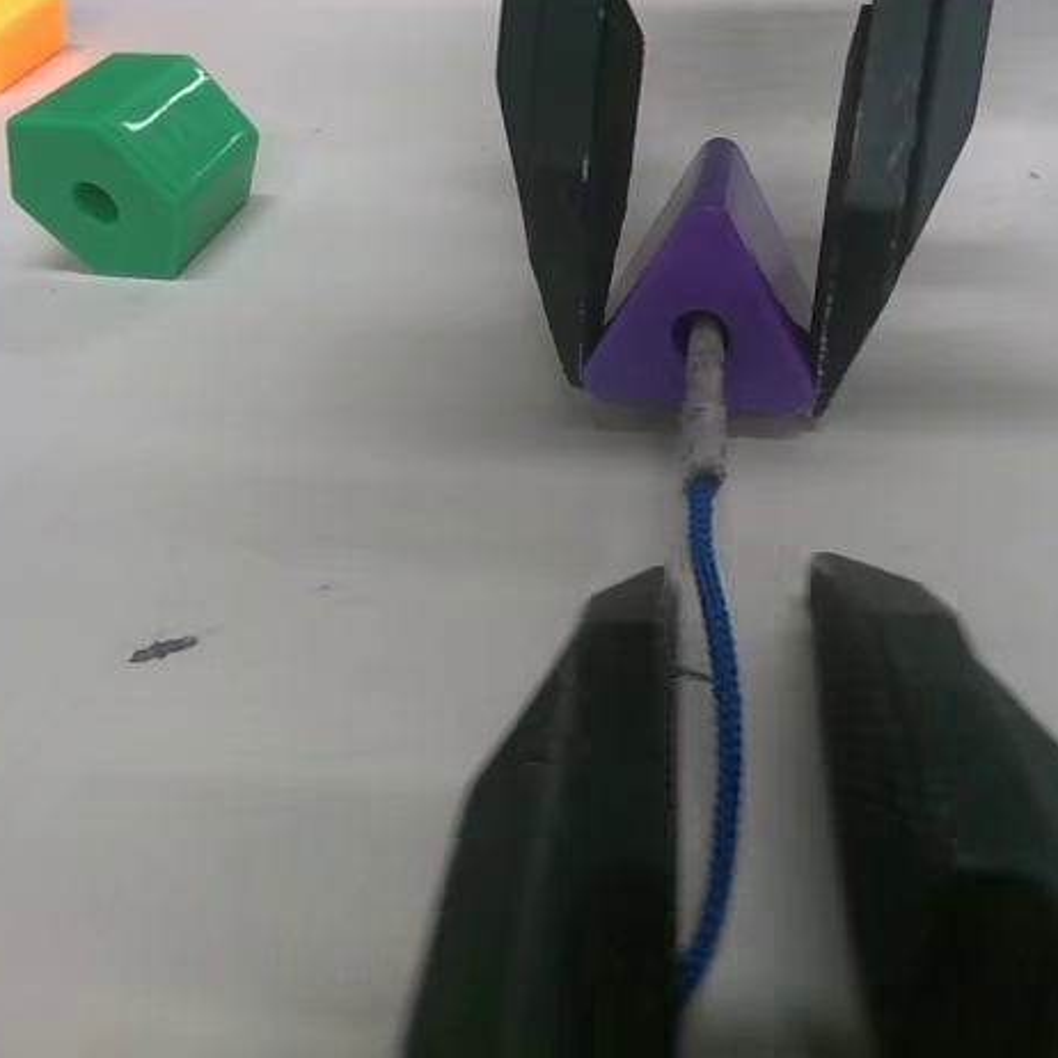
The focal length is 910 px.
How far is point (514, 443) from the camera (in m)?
0.13
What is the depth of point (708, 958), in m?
0.08
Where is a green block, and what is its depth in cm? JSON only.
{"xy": [129, 161], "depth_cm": 14.5}
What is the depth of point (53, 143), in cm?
14.4
